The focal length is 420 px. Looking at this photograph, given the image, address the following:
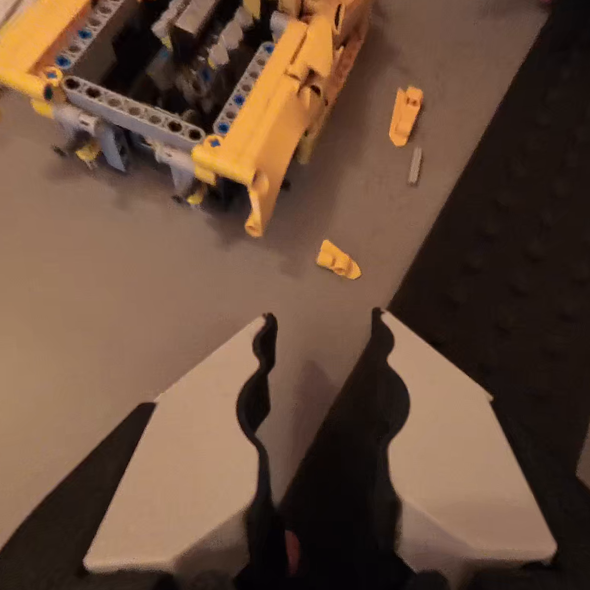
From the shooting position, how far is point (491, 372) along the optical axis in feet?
0.550

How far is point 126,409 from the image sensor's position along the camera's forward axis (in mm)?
170

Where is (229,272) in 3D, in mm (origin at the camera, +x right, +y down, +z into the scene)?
(-29, -8, 201)

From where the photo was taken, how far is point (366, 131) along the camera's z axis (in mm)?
248

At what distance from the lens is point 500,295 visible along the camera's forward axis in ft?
0.609

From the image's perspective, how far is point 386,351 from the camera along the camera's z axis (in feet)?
0.399

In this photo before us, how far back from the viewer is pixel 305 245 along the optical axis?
0.696ft

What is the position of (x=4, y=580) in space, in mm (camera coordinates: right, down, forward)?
(-41, 41, 58)

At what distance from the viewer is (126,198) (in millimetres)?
212

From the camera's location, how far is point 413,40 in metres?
0.284

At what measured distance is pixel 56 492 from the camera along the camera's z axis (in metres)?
0.073

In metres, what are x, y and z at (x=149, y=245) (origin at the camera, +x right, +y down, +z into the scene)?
(-0.064, -0.020, 0.203)
